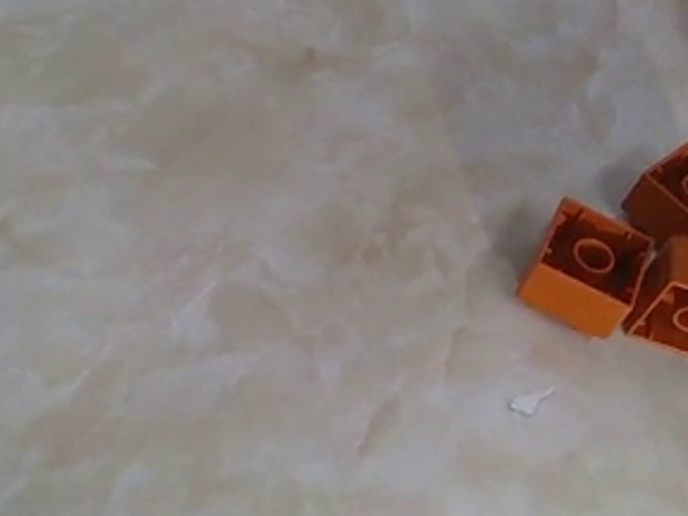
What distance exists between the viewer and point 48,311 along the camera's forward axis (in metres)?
0.272

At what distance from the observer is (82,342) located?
0.269 metres

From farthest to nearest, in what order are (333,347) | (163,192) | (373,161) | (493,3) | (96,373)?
(493,3), (373,161), (163,192), (333,347), (96,373)

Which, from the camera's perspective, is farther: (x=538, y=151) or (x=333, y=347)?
(x=538, y=151)

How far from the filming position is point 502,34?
389 millimetres

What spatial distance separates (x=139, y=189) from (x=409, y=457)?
0.121 m

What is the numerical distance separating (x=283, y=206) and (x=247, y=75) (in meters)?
0.062

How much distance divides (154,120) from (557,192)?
0.479 feet

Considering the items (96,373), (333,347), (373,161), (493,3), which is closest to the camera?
(96,373)

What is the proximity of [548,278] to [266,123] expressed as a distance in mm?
112

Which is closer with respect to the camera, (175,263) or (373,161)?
(175,263)

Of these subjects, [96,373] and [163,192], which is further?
[163,192]

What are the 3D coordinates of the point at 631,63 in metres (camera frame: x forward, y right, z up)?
(0.394, 0.119, 0.081)

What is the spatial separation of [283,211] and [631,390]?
12.4 cm

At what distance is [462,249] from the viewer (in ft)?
1.044

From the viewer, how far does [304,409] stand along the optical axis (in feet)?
0.891

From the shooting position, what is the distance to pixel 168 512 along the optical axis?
9.67 inches

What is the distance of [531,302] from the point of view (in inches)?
11.98

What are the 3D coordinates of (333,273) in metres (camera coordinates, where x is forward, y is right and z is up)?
(0.301, -0.004, -0.005)

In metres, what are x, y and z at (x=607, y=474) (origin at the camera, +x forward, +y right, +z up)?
(0.280, 0.077, -0.063)

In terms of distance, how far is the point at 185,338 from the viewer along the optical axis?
276mm

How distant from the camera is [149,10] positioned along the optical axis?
35.4 centimetres

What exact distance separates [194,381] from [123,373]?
20mm
